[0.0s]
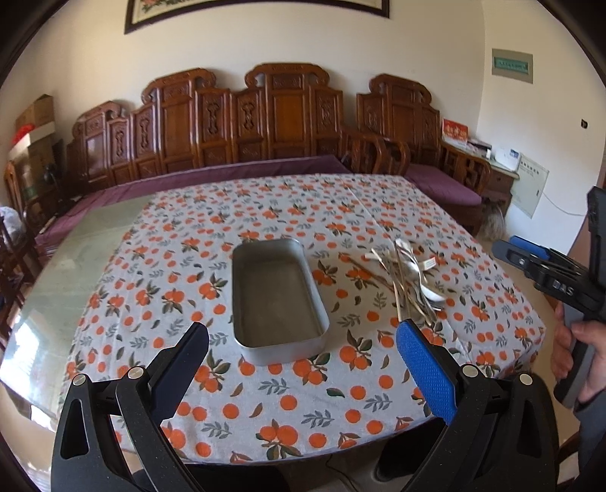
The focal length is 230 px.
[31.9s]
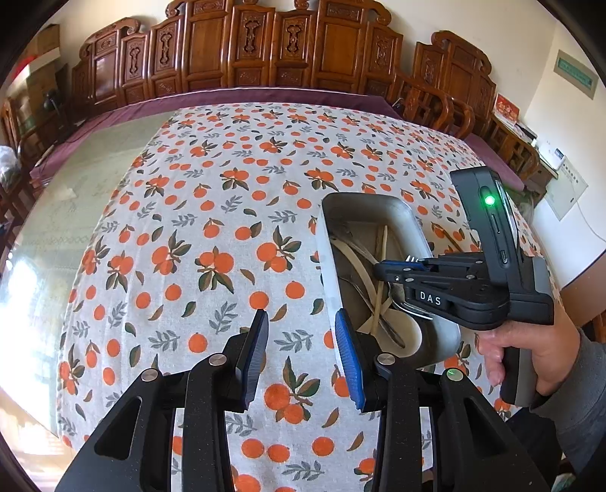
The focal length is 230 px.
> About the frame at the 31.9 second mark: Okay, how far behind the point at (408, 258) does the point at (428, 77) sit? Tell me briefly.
66.0 centimetres, approximately.
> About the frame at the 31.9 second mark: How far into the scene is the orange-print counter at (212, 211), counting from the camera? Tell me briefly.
30.6 centimetres or so.
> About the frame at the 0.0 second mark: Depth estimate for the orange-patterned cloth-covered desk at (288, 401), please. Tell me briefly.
Somewhere near 25.2 centimetres.
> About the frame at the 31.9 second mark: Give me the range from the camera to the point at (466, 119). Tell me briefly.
Close to 65.1 centimetres.
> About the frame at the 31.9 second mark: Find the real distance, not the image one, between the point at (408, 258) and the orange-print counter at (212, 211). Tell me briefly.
About 26.7 centimetres apart.
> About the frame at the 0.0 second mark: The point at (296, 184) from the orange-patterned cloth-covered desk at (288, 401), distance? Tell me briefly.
About 65.5 centimetres apart.
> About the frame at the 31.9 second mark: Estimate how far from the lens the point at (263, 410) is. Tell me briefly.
18.2 centimetres from the camera.
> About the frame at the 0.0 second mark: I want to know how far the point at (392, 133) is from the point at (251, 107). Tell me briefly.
About 95.1 centimetres.
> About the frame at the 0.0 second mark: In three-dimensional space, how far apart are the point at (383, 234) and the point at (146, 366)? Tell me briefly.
~55.6 centimetres
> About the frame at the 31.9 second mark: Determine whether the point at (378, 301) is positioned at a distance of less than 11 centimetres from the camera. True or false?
false
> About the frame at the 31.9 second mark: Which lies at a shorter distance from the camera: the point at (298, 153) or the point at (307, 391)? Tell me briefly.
The point at (307, 391) sits closer.
